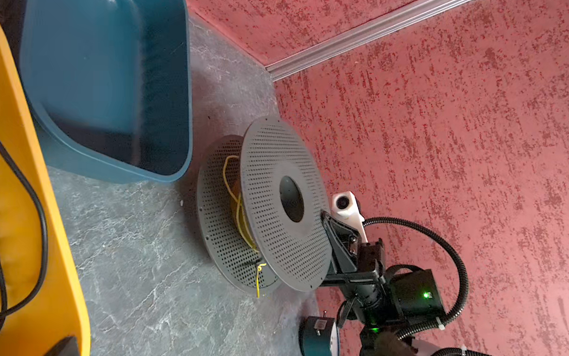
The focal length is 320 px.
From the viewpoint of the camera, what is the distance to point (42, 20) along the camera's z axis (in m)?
0.237

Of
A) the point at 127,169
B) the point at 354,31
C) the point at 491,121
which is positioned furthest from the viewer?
the point at 354,31

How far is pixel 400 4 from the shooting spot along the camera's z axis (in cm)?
74.4

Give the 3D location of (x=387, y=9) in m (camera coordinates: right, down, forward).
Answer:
(0.219, -0.348, 0.752)

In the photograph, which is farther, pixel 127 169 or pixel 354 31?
pixel 354 31

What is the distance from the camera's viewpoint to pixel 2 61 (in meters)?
0.150

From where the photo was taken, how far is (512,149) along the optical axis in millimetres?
731

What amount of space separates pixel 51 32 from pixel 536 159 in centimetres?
83.3

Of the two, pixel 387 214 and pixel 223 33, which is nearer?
pixel 223 33

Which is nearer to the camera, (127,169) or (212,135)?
(127,169)

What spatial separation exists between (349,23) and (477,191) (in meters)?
0.430

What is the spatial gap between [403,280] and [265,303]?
21.0cm

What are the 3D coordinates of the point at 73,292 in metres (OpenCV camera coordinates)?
(-0.121, 0.062, 0.165)

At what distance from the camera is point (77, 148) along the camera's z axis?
0.601 ft

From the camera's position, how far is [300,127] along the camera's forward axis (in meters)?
0.868

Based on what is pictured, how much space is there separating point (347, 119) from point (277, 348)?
51.8 centimetres

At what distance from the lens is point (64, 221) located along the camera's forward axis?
0.756ft

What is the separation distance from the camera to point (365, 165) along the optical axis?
817mm

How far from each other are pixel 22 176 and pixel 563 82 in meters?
0.875

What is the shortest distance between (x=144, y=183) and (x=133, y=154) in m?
0.032

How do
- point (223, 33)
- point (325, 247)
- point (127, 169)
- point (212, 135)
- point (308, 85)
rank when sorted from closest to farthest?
point (127, 169) → point (325, 247) → point (212, 135) → point (223, 33) → point (308, 85)

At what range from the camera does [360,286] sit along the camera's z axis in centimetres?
46.7

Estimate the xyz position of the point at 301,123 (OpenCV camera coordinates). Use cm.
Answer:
(3.8, -13.4, 86.6)
